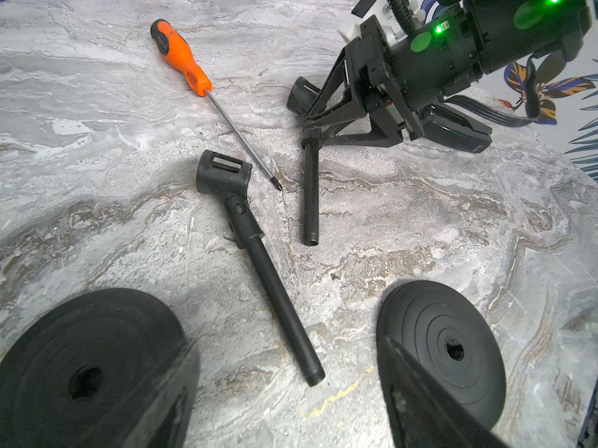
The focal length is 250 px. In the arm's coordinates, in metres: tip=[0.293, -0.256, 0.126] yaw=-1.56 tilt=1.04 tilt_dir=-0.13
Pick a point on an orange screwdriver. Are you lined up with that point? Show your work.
Orange screwdriver: pixel (182, 58)
Where the gripper would land if it went straight down: (257, 366)
Gap right in the image ≈ -0.112 m
Gap up in the image ≈ 0.290 m
Image right, in the arm's axes = (cos(yaw), sin(yaw)) = (cos(-1.56), sin(-1.56)) = (0.011, -1.000)
Image up, in the arm's axes = (-sin(yaw), cos(yaw)) = (1.000, 0.011)
Move = gap right · image right + gap up · image up = -0.112 · (0.011, -1.000) + 0.290 · (1.000, 0.011) = (0.289, 0.115) m
New position = tip + move = (0.293, -0.256) + (0.289, 0.115) = (0.582, -0.141) m
Distance to move = √(0.289² + 0.115²) = 0.311 m
Lined up (within 0.02 m)? 0.311 ≥ 0.02, so no
